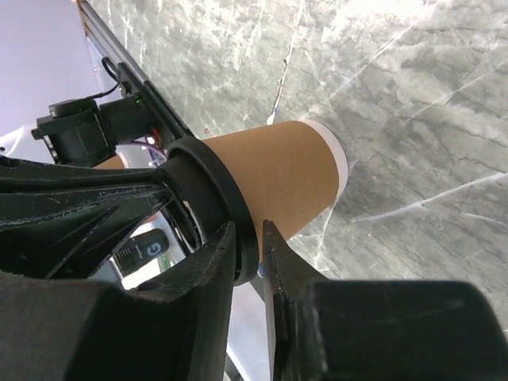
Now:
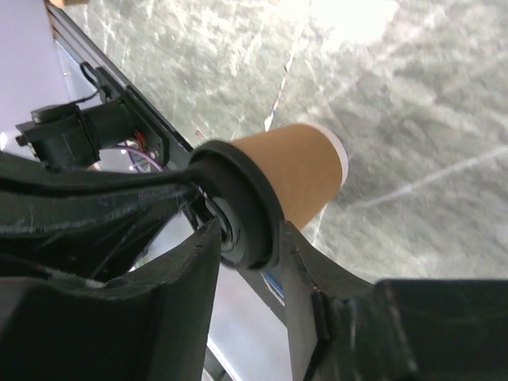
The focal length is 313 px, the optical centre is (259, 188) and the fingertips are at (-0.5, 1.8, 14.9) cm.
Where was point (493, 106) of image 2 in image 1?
out of view
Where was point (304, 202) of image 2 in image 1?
[285, 209]
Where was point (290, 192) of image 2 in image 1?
[266, 197]
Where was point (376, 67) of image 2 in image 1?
[381, 57]
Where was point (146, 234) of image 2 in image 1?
[117, 235]
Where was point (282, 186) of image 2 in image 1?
[257, 191]
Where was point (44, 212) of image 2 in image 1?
out of view
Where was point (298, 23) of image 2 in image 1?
[297, 8]
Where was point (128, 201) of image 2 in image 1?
[84, 199]
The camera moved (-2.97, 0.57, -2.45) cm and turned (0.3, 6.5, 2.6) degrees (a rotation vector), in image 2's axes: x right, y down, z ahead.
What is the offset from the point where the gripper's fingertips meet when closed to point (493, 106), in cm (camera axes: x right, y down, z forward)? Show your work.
Same point in image 1: out of view, so can't triangulate
Estimated depth: about 15.1 cm
Right of the camera = (x - centre x) * depth / focal length = (493 - 259) * 15.1 / 313 = 11.3 cm
Down from the camera = (y - centre y) * depth / focal length = (106 - 188) * 15.1 / 313 = -4.0 cm
Offset = (right, down, depth) - fingertips = (11.3, -4.0, 15.1) - (-0.5, 1.8, 14.9) = (11.8, -5.8, 0.2) cm
If I closed now, would that point be between the fingertips? no
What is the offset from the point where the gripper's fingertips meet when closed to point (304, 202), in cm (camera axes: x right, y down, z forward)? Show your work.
Same point in image 1: (285, 209)
Lens distortion: small
Without the rotation = (285, 209) rotated by (-0.3, -6.5, -2.6) degrees = (250, 210)
Parallax in x = 250 - 304 = -54 px
Pixels from centre = 250 - 259 = -9 px
Depth = (focal length * move right - pixels from centre * move ahead) / parallax = (313 * (-2.97) - (-9) * (-2.45)) / (-54) = (-929.61 - 22.05) / (-54) = -951.66 / (-54) = 17.6 cm
Right of the camera = (x - centre x) * depth / focal length = (304 - 259) * 17.6 / 313 = 2.5 cm
Down from the camera = (y - centre y) * depth / focal length = (202 - 188) * 17.6 / 313 = 0.8 cm
Offset = (right, down, depth) - fingertips = (2.5, 0.8, 17.6) - (-0.5, 1.8, 14.9) = (3.0, -1.0, 2.7) cm
If I closed now, would that point be between the fingertips? no
